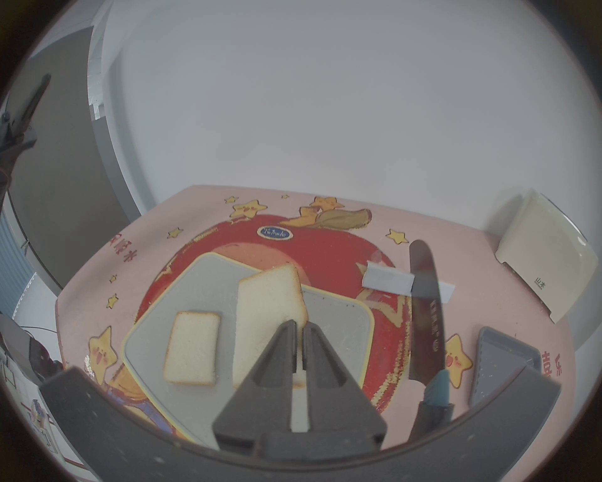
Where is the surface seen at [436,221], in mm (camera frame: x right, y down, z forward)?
(307, -47, 300)

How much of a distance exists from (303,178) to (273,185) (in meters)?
0.091

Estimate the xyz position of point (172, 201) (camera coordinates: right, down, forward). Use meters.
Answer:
(-0.437, -0.138, 0.459)

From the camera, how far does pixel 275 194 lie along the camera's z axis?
41.8 cm

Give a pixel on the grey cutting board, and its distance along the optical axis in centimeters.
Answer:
(206, 288), 19.8 centimeters

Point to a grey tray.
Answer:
[500, 365]

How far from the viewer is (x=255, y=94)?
0.287m

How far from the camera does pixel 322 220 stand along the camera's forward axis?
12.42 inches

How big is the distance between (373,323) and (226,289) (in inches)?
7.18

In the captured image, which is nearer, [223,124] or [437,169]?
[437,169]

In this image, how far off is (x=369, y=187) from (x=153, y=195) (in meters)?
1.047

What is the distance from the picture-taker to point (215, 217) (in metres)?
0.345

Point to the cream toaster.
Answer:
(548, 254)

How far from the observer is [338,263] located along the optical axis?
22.8 cm

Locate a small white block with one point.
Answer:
(385, 278)

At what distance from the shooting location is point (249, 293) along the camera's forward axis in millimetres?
114

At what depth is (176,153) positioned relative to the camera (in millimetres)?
463

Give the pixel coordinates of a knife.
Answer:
(426, 313)

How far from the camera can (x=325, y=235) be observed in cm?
27.9

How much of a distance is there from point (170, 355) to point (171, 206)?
1.554 ft

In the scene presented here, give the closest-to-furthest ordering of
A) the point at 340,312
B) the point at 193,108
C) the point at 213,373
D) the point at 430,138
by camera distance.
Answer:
the point at 213,373 < the point at 340,312 < the point at 430,138 < the point at 193,108

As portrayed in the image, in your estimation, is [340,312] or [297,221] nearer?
[340,312]
